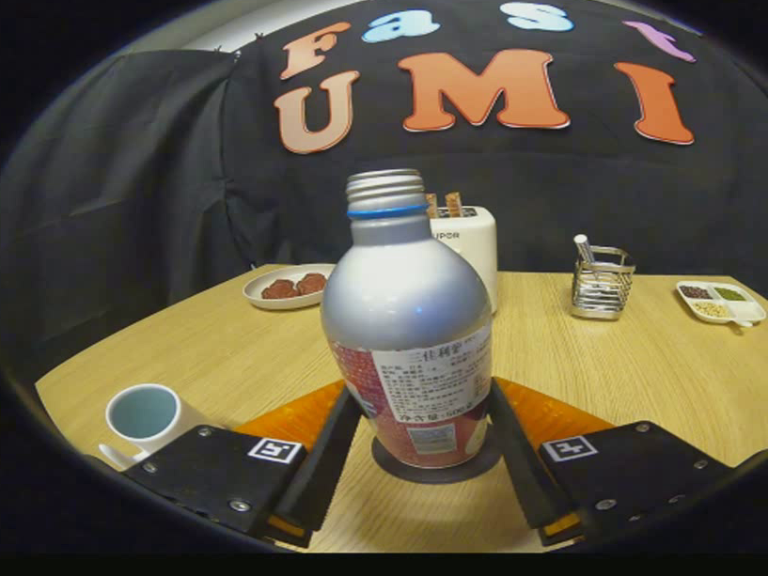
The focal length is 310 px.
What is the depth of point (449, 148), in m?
0.624
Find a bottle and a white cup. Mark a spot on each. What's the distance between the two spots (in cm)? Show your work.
Bottle: pixel (404, 309), depth ~ 9.5 cm
White cup: pixel (175, 417), depth ~ 13.6 cm
Offset in the image plane ~ 18.4 cm
Depth offset = 13.6 - 9.5 = 4.1 cm
Straight-line distance = sqrt(offset in the image plane**2 + depth offset**2) = sqrt(18.4**2 + 4.1**2) = 18.9 cm
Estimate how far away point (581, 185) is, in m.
0.562
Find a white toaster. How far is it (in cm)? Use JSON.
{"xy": [467, 231], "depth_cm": 39.3}
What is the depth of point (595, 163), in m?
0.529
